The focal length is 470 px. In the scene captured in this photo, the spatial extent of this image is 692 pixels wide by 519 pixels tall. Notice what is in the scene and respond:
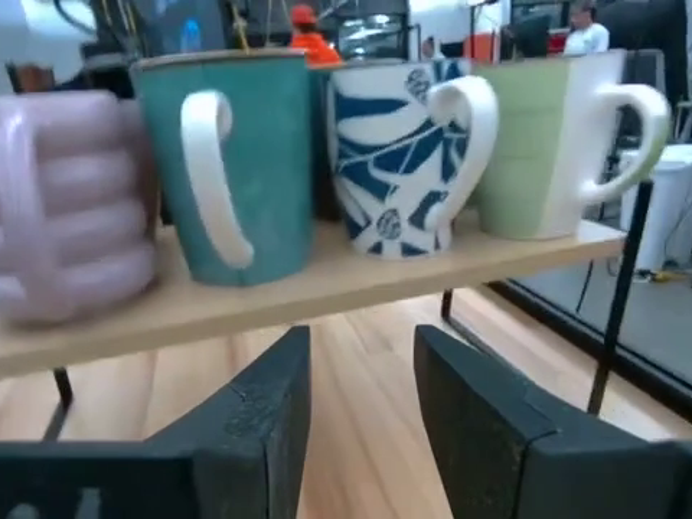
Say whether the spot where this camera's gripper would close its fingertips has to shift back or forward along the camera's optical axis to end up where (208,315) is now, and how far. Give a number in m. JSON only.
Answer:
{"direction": "forward", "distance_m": 0.120}

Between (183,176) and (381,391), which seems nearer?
(183,176)

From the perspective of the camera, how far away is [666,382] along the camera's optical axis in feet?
1.179

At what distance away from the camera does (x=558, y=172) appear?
0.861 ft

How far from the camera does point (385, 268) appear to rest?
0.269m

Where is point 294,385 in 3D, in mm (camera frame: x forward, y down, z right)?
(76, 21, -9)

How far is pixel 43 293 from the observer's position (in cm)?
20.2

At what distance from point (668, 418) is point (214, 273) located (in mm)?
339

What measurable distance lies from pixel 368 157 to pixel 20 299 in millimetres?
183

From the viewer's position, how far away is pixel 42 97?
194 millimetres

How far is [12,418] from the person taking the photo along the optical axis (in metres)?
0.391

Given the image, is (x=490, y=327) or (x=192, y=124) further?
(x=490, y=327)

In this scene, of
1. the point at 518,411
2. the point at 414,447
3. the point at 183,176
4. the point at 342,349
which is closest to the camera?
the point at 518,411

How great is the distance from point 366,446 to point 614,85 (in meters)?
0.272

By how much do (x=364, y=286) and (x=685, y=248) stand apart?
105.97 inches

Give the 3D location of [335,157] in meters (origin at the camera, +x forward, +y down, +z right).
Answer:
(0.270, -0.059, -0.007)

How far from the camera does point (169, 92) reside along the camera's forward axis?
0.711 ft

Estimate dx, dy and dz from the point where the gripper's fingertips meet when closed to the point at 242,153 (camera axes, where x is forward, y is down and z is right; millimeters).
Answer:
(118, -71, -56)

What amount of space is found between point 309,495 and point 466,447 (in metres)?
0.254

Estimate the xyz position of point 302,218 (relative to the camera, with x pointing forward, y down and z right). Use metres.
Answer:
(0.265, -0.023, -0.025)

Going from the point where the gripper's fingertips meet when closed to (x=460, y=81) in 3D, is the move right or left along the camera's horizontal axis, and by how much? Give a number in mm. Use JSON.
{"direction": "right", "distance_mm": 49}

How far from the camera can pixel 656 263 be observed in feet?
7.644

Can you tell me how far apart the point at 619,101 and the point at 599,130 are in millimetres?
16

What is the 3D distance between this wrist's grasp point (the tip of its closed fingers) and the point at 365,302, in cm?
13.9

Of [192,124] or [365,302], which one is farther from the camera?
[365,302]

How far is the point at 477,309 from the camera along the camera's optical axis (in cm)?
52.2

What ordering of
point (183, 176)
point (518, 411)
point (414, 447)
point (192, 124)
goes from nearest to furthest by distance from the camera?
point (518, 411), point (192, 124), point (183, 176), point (414, 447)
